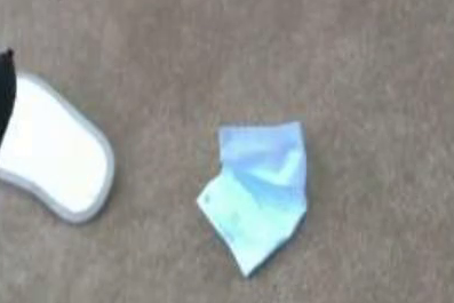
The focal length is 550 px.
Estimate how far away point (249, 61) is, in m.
0.68
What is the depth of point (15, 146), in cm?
67.5
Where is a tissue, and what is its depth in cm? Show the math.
Position in the image: (259, 193)
Opposite edges: (196, 201), (306, 198)
Span in pixels = √((306 - 196)² + (201 - 198)²) = 110 px
Real span ≈ 11.0 cm
Distance = focal length × real span / span in pixels = 550 × 11.0 / 110 = 55.0 cm
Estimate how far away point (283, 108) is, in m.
0.62
